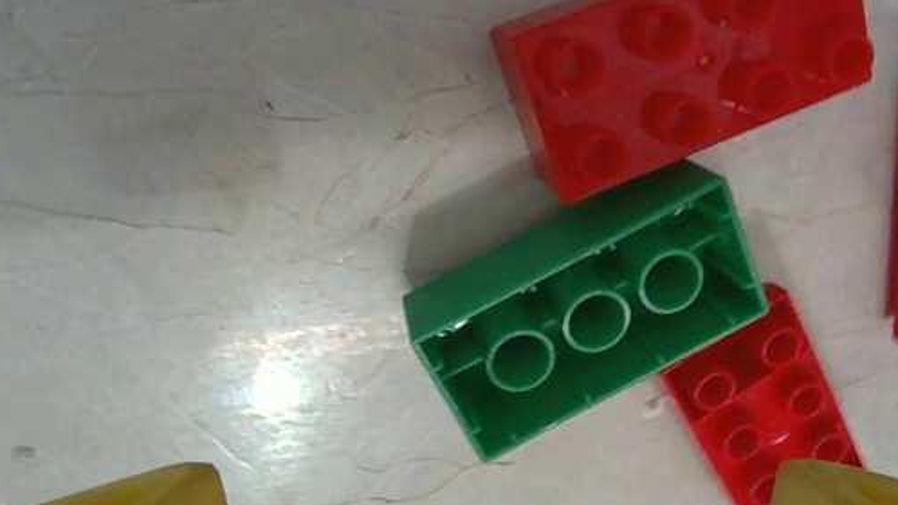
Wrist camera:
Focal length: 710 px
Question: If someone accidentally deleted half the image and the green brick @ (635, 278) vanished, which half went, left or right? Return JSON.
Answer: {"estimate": "right"}

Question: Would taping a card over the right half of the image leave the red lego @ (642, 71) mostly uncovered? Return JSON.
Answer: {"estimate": "no"}

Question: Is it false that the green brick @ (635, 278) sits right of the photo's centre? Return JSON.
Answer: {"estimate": "no"}

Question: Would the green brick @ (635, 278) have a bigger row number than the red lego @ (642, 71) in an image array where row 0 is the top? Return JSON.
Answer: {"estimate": "yes"}

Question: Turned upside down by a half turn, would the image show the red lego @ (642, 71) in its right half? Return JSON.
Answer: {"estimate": "no"}

